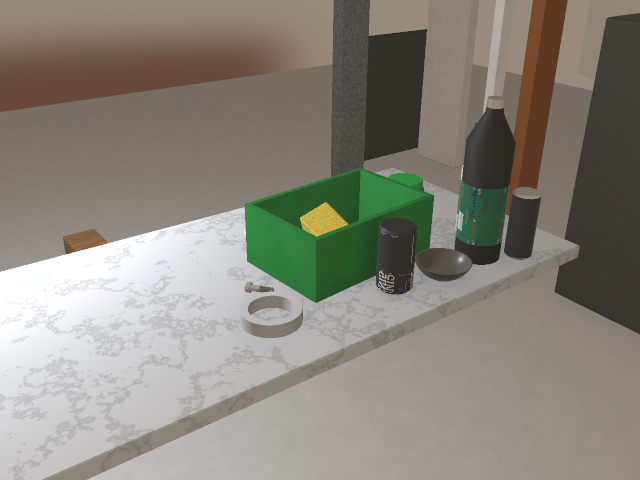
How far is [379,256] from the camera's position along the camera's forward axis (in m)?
1.149

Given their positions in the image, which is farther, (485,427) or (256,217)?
(485,427)

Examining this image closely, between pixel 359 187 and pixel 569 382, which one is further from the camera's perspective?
pixel 569 382

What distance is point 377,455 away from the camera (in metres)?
1.835

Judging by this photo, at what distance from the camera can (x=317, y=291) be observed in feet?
3.706

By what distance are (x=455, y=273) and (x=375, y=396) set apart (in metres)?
0.938

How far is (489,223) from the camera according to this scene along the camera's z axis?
1.227 meters

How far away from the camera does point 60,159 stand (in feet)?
13.132

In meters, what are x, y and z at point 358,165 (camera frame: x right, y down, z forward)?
(0.183, -0.354, 3.142)

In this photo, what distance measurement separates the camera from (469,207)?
1.228 m

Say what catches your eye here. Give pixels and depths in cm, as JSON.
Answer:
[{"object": "can", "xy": [396, 255], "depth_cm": 112.6}]

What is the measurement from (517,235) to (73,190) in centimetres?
287.1

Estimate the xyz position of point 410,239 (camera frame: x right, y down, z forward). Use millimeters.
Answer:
(153, -1, 1118)

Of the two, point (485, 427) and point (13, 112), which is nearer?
point (485, 427)

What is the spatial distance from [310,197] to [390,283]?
267mm

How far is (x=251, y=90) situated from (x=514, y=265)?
462.4cm

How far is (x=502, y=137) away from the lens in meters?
1.165

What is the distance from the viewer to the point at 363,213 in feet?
4.647
